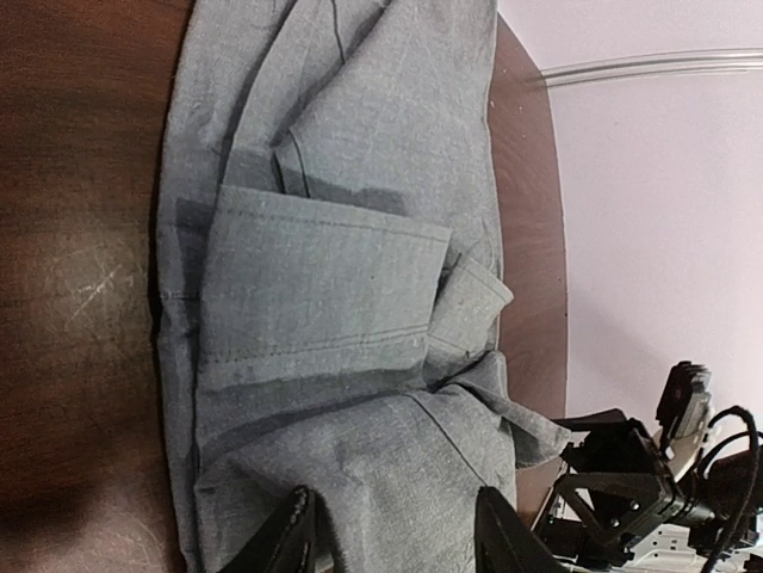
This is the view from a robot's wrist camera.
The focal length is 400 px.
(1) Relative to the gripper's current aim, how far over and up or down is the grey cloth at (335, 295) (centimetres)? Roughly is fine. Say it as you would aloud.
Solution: Left by two centimetres, then up by three centimetres
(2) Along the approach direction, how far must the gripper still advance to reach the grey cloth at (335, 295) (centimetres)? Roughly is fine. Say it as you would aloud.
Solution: Six centimetres
